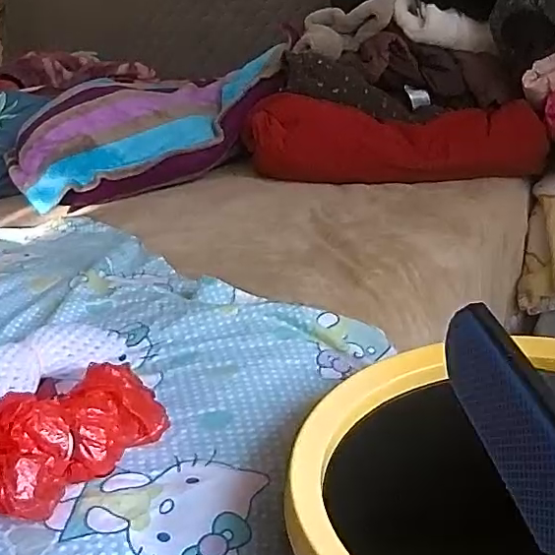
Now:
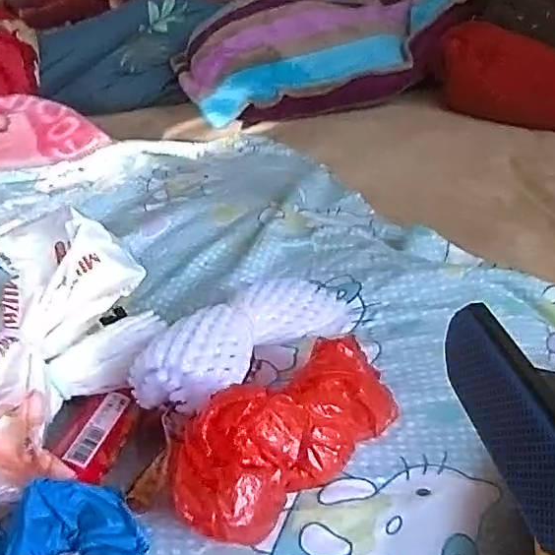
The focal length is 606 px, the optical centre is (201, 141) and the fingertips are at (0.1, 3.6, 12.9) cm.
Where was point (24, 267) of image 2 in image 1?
out of view
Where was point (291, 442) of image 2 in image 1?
[62, 437]
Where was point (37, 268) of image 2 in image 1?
out of view
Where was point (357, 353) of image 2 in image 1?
[125, 374]
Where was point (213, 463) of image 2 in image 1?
out of view
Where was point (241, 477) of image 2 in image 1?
[20, 462]
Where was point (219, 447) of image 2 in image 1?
[2, 439]
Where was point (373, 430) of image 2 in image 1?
[147, 435]
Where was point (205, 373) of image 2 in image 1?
out of view
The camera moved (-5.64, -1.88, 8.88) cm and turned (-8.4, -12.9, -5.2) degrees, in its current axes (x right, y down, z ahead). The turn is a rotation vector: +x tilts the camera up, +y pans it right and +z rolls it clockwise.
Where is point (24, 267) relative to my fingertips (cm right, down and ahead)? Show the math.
Match in image 1: out of view, so can't triangulate
Depth ~ 30.1 cm
Right of the camera ~ -9.3 cm
Down from the camera ~ 6.5 cm
From the fingertips = (right, down, depth) - fingertips = (-9.3, 6.5, 30.1) - (0.1, 3.6, 12.9) = (-9.4, 2.9, 17.2) cm
Would closing now pinch that exact spot? no
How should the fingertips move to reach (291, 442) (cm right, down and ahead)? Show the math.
Match in image 1: (62, 437)
Lens distortion: significant, but it mostly cancels in the depth
Corrected for the turn = (62, 437) rotated by (8.4, 12.9, 5.2) degrees = (185, 320)
Disparity in y = 320 - 442 = -122 px
Pixels from centre = 320 - 141 = 179 px
Depth = (focal length * move down - pixels from centre * move ahead) / disparity = (606 * (-1.88) - 179 * 8.88) / (-122) = (-1139.28 - 1589.52) / (-122) = -2728.8 / (-122) = 22.4 cm
Right of the camera ~ 3.7 cm
Down from the camera ~ 12.3 cm
From the fingertips = (right, down, depth) - fingertips = (3.7, 12.3, 22.4) - (0.1, 3.6, 12.9) = (3.6, 8.7, 9.5) cm
Would closing now pinch that exact spot? no
